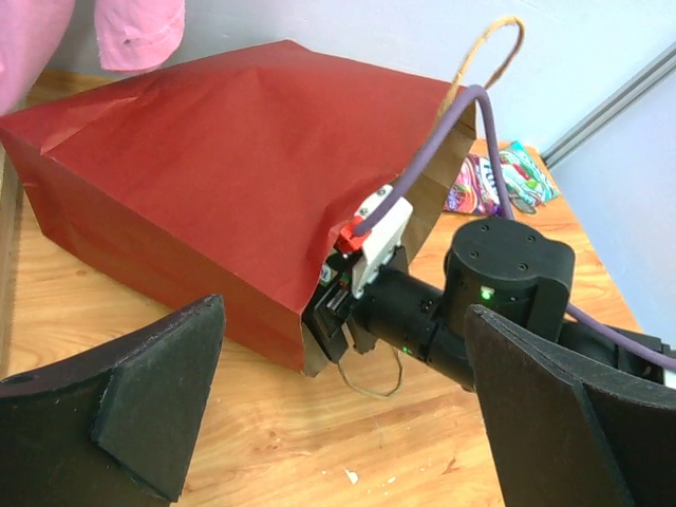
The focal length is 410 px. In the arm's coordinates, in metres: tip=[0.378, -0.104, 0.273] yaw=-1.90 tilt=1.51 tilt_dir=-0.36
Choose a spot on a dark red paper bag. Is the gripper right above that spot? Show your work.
Dark red paper bag: at (203, 176)
Spot straight below the gripper: (213, 442)
Error right in the image ≈ -0.062 m
Error up in the image ≈ 0.127 m
Image right, in the arm's axes = (cos(yaw), sin(yaw)) = (cos(-1.90), sin(-1.90)) = (-0.323, -0.946)
Image up, in the arm's axes = (-sin(yaw), cos(yaw)) = (0.946, -0.323)
Move = error right · image right + error up · image up = -0.062 · (-0.323, -0.946) + 0.127 · (0.946, -0.323) = (0.140, 0.018) m
New position = tip + move = (0.378, -0.104) + (0.140, 0.018) = (0.518, -0.086) m
Length of the move = √(0.140² + 0.018²) = 0.141 m
Lined up (within 0.02 m)? 0.141 ≥ 0.02, so no
